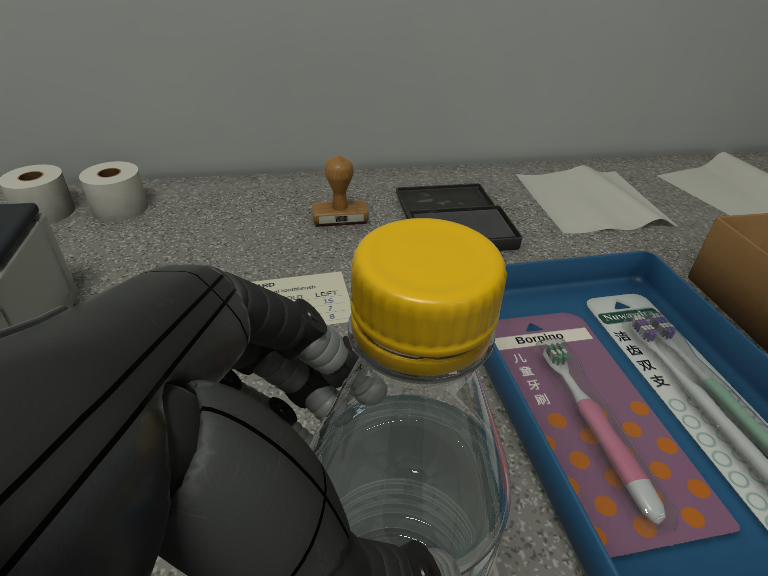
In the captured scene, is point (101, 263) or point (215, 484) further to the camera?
point (101, 263)

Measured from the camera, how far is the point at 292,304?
0.14 metres

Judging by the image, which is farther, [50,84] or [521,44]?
[521,44]

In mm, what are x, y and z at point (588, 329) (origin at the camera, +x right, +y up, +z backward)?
(177, -36, -446)

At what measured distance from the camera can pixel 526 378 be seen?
0.40m

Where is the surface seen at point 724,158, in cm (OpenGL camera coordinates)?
(48.1, 18.3, -72.8)

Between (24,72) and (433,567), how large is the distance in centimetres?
68.0

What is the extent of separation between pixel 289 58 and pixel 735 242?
0.50 metres

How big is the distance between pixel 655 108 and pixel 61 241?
0.77 m

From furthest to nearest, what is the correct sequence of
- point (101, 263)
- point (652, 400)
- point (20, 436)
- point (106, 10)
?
point (106, 10) → point (101, 263) → point (652, 400) → point (20, 436)

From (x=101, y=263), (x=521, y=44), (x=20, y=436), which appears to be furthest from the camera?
(x=521, y=44)

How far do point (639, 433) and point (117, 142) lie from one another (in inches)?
25.08

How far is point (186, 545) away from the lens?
0.231ft

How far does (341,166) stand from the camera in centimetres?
54.0

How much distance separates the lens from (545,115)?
70.3cm

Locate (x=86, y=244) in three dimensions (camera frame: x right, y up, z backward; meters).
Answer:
(-0.310, 0.045, -0.537)

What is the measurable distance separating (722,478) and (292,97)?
1.877 ft

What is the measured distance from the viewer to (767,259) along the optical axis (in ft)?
1.41

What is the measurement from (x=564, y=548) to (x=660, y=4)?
25.67 inches

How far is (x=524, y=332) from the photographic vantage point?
441 mm

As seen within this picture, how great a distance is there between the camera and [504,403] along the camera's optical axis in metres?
0.37

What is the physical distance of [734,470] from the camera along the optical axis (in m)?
0.34
